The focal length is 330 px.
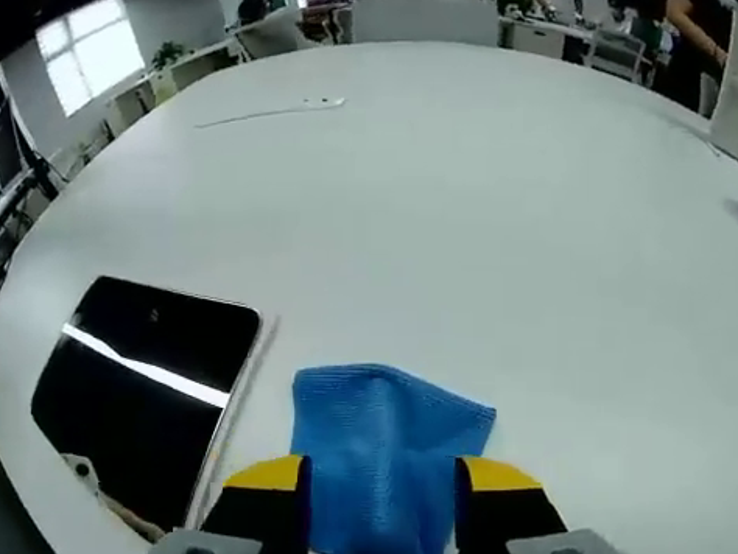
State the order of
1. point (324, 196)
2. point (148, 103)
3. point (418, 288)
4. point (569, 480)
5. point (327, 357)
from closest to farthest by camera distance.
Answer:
point (569, 480) → point (327, 357) → point (418, 288) → point (324, 196) → point (148, 103)

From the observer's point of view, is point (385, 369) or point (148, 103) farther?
point (148, 103)

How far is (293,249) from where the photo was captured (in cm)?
23.8

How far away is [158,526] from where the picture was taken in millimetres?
108

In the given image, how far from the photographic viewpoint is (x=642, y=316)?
0.555 ft

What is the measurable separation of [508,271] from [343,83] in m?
0.499

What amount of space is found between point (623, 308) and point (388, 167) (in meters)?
0.235

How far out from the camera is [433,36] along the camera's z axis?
0.825 metres

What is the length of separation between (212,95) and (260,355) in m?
0.783

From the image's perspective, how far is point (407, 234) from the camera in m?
0.236

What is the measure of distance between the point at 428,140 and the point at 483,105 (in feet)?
0.522

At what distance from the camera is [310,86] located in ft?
1.775

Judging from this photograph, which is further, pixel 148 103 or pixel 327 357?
pixel 148 103

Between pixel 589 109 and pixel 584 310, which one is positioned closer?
pixel 584 310

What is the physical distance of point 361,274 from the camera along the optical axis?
8.45 inches

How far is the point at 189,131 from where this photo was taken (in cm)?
50.1

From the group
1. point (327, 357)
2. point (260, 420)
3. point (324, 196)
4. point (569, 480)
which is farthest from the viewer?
point (324, 196)

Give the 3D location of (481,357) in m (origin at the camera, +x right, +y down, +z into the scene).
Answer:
(0.062, 0.043, 0.167)

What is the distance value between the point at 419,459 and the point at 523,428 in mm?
59

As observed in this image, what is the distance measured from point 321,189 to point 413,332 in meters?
0.169

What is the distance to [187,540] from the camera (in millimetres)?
46

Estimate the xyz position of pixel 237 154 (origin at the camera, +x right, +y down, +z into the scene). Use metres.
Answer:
(-0.166, -0.160, 0.375)

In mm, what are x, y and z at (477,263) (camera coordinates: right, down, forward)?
(72, -10, 212)
